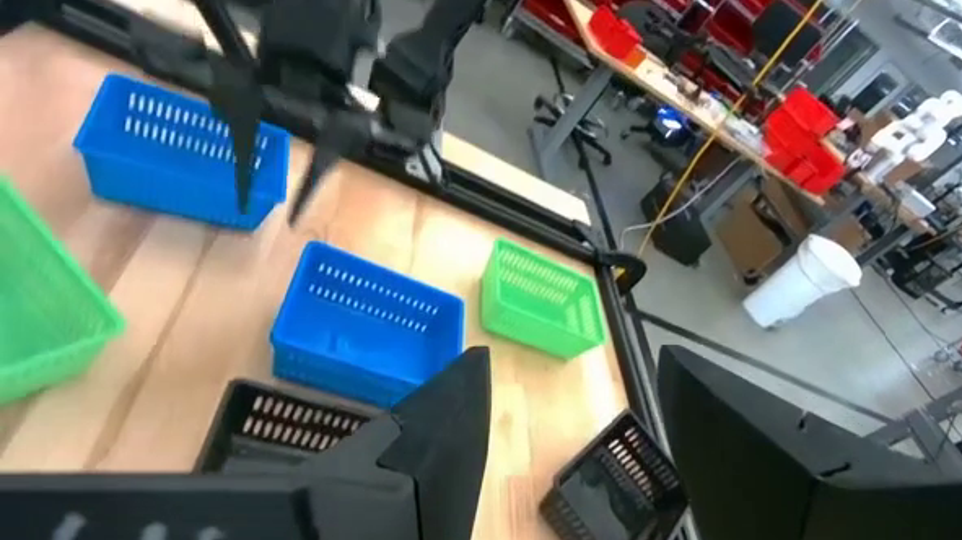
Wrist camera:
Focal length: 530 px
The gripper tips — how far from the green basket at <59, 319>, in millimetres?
391 millimetres
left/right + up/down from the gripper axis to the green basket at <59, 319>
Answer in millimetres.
left: 313 millimetres and down: 93 millimetres
